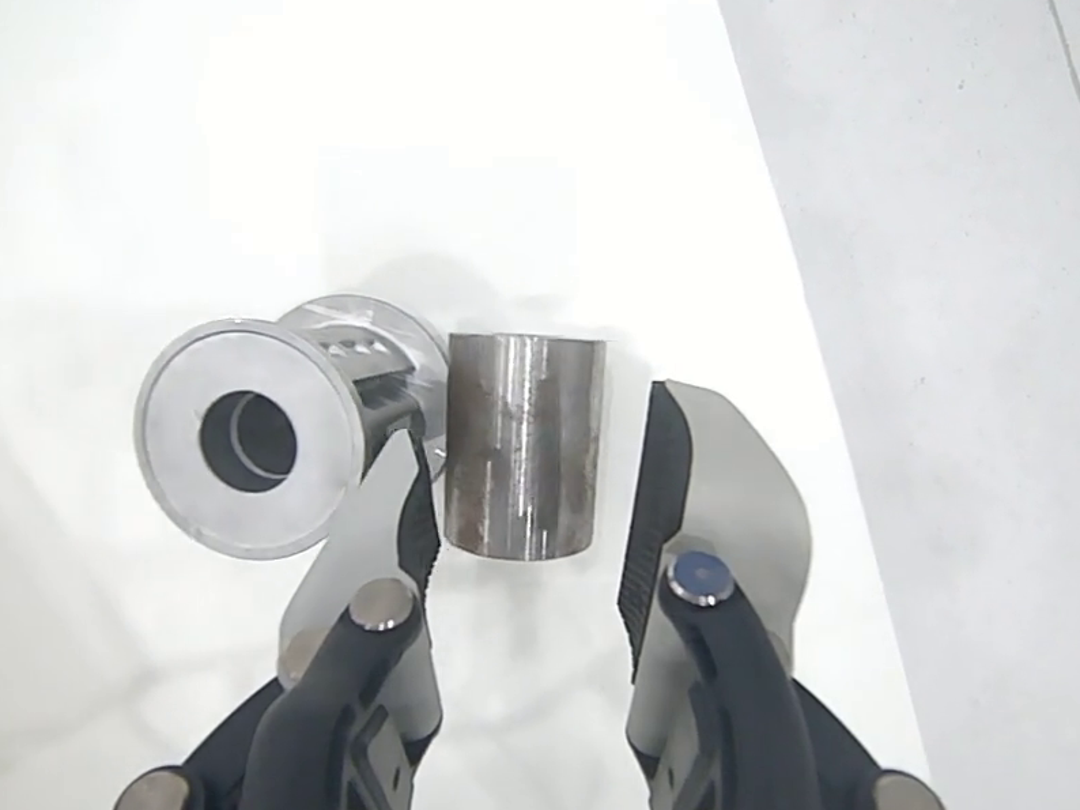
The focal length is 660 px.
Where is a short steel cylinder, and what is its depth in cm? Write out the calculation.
Pixel: (521, 399)
Endpoints: (515, 560), (529, 335)
Size in pixels = sqrt((529 - 515)^2 + (560 - 335)^2) = 225 px
Actual size ≈ 5.0 cm
Distance from the camera = focal length * actual size / size in pixels = 660 * 5.0 / 225 = 14.7 cm
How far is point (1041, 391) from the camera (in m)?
0.647
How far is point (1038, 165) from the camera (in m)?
0.619
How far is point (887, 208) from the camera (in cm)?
64.1
